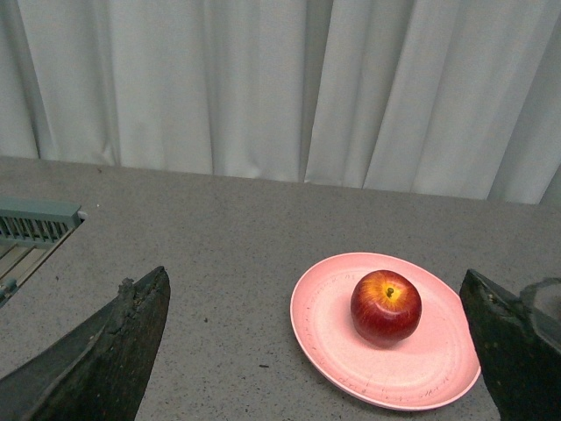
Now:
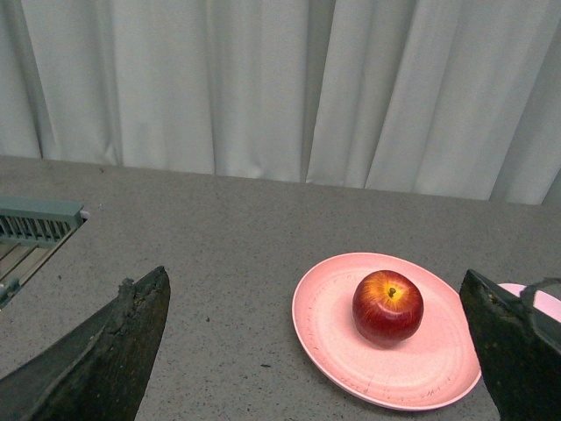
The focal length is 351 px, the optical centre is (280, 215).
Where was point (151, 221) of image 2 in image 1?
[149, 221]
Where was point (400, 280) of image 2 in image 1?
[398, 280]
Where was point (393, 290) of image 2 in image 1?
[391, 290]
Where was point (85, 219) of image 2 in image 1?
[83, 220]
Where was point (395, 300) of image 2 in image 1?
[393, 300]
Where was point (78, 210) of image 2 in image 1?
[76, 211]
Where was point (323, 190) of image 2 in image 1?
[321, 190]
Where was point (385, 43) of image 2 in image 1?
[383, 42]
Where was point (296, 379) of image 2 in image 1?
[294, 379]
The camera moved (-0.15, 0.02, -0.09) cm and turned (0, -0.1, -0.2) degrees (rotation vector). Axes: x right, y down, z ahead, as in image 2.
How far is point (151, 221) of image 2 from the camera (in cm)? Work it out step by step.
Same point in image 1: (149, 221)
Lens distortion: small
Without the rotation = (149, 221) rotated by (0, 0.1, 0.2) degrees = (150, 221)
Disparity in x = 150 − 151 = -1 px, too small to triangulate
Depth ≈ 61.1 cm
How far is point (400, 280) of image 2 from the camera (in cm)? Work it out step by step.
Same point in image 1: (398, 280)
Lens distortion: small
Without the rotation = (398, 280) rotated by (0, 0.1, 0.2) degrees = (398, 280)
Disparity in x = 398 − 400 = -2 px, too small to triangulate
Depth ≈ 40.7 cm
